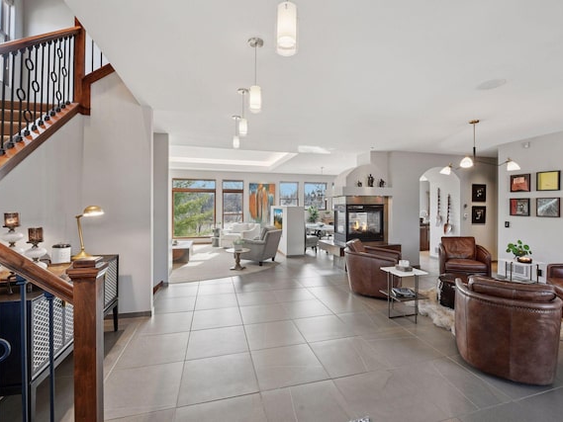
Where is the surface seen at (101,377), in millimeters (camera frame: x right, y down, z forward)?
(-928, 860, 1480)

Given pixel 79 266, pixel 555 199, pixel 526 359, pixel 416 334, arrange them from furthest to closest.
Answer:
pixel 555 199
pixel 416 334
pixel 526 359
pixel 79 266

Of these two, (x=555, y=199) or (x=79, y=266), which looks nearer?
(x=79, y=266)

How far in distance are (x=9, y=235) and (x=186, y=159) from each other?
831 cm

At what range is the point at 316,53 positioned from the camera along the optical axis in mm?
2541

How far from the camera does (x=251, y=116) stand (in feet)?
14.7

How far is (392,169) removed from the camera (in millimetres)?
6781

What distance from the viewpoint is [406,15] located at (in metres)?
2.00

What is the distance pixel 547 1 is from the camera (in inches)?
72.1

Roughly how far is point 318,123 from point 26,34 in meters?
5.06

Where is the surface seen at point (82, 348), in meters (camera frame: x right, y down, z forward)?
(-0.97, 0.67, 1.40)

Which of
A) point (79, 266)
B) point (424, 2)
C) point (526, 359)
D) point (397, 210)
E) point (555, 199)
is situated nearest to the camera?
point (79, 266)

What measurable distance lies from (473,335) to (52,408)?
3.14 metres

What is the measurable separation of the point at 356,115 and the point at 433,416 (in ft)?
12.2

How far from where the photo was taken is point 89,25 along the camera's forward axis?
220cm

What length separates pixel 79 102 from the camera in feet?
11.9

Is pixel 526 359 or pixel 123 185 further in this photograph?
pixel 123 185

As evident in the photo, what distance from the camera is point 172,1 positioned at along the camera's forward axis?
6.38 ft

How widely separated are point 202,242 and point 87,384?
986 centimetres

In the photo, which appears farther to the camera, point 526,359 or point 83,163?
point 83,163

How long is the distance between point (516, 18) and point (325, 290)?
14.0 ft

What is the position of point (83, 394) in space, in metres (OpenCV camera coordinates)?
(-0.97, 0.90, 1.41)

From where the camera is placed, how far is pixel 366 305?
4229mm
